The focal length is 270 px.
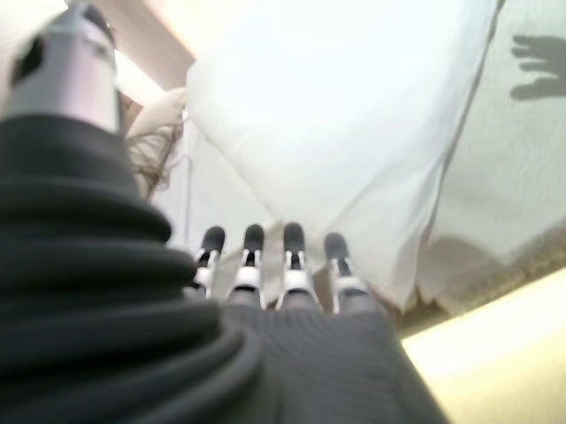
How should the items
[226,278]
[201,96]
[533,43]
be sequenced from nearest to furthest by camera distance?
1. [533,43]
2. [226,278]
3. [201,96]

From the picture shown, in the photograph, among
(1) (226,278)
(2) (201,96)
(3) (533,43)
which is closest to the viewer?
(3) (533,43)

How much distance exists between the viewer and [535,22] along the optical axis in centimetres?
38.5

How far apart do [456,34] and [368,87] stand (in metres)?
0.12

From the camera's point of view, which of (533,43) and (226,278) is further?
(226,278)

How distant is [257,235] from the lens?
0.628 ft

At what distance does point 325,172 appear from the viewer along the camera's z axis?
1.472ft

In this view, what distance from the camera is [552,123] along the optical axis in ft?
1.25

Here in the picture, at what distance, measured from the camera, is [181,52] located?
2.95 meters

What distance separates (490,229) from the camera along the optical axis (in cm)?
41.4

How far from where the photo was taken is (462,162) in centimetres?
42.5

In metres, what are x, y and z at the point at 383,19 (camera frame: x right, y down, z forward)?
(0.202, -0.297, 0.484)

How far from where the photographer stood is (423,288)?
1.468ft

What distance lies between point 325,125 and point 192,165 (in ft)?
2.08

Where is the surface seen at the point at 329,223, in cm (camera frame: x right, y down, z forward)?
(10.3, 4.6, 43.9)

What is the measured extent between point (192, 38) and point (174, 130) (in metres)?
2.08

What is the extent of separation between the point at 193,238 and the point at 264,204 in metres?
0.24

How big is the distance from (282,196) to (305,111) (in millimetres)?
160

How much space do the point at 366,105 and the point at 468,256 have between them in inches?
10.86

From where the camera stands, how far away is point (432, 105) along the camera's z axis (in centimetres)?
38.9

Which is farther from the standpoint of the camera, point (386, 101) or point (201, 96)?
point (201, 96)

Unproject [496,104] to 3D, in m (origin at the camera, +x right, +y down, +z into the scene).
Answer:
(0.330, -0.127, 0.405)

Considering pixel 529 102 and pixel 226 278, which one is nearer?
pixel 529 102
